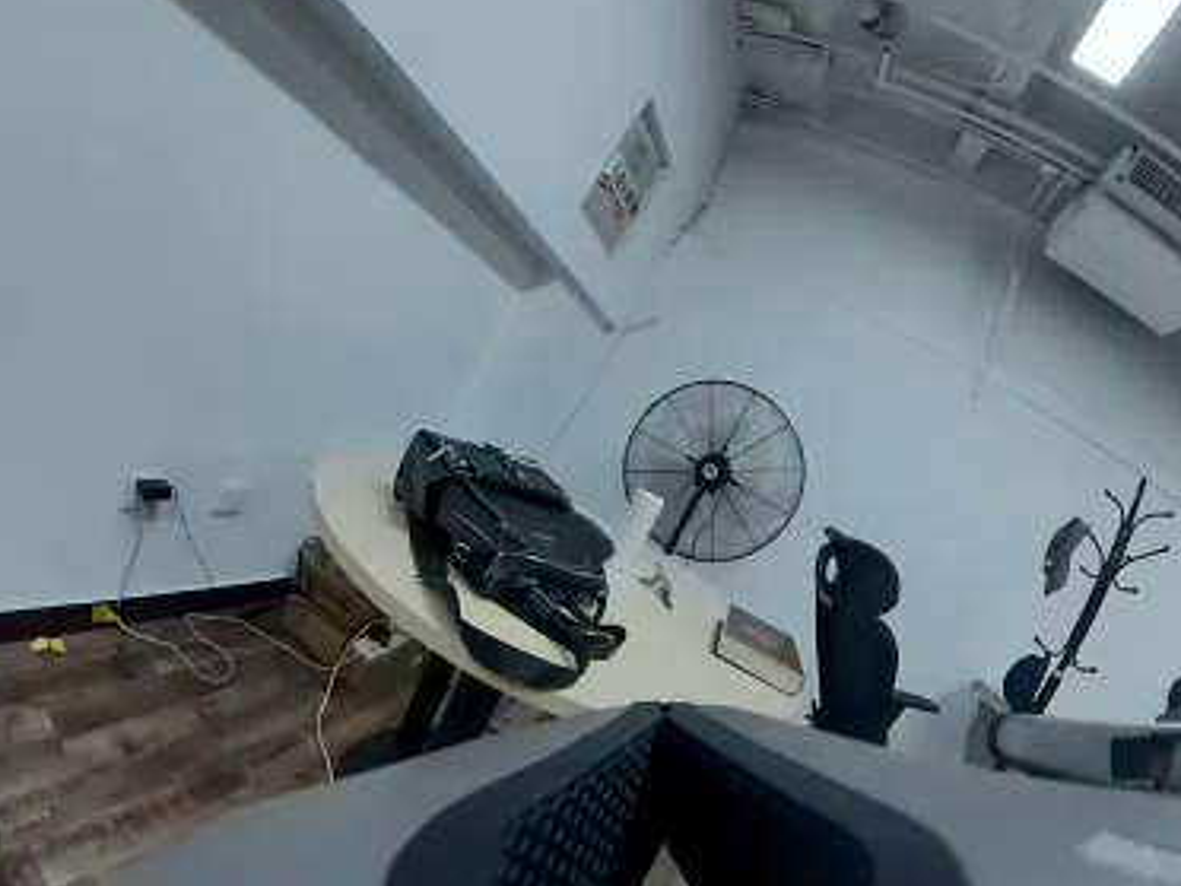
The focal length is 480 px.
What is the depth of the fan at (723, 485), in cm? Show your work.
Physical size ≈ 75.5 cm
Opposite edges: (670, 392), (760, 549)
Apparent size = √((760 − 670)² + (549 − 392)²) = 181 px
Depth = focal length × physical size ÷ apparent size = 480 × 75.5 ÷ 181 = 200.2 cm
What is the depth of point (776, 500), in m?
1.940
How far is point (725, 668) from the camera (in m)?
0.732
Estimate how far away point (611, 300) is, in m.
2.040
